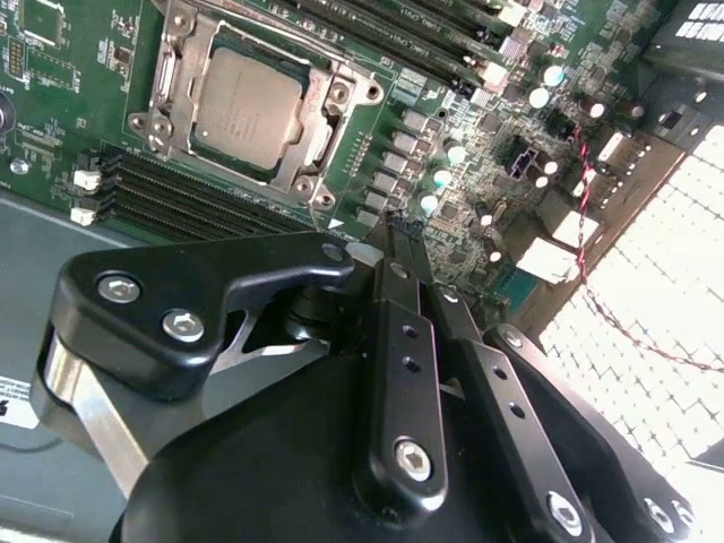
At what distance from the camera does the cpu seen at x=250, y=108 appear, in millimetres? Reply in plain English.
The z-distance from the camera to the cpu seen at x=250, y=108 is 193 millimetres.
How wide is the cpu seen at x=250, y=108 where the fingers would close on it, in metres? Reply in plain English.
A grasp on the cpu seen at x=250, y=108 requires a jaw opening of about 0.044 metres.
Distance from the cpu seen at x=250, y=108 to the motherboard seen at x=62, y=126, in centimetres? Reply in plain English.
The direct distance between the motherboard seen at x=62, y=126 and the cpu seen at x=250, y=108 works out to 9.5 centimetres.
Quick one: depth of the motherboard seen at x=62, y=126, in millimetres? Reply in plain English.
In camera coordinates, the motherboard seen at x=62, y=126 has a depth of 209 millimetres.
